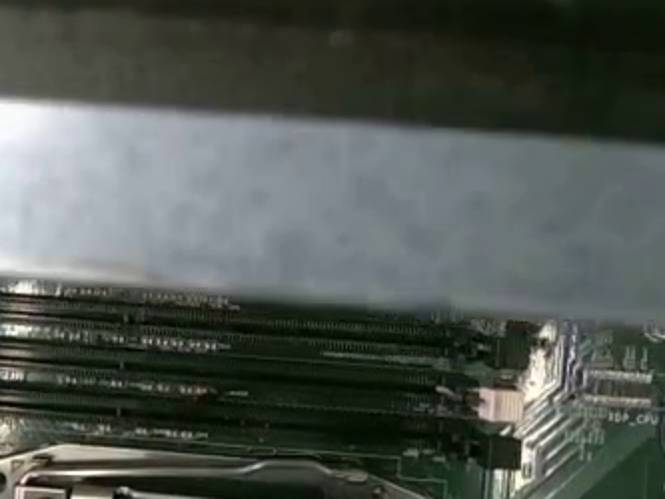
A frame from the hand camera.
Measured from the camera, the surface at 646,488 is nineteen centimetres away.
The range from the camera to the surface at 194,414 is seventeen centimetres.
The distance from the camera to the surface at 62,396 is seventeen centimetres.
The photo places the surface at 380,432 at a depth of eighteen centimetres.
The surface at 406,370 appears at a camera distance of eighteen centimetres.
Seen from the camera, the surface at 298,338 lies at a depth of eighteen centimetres.
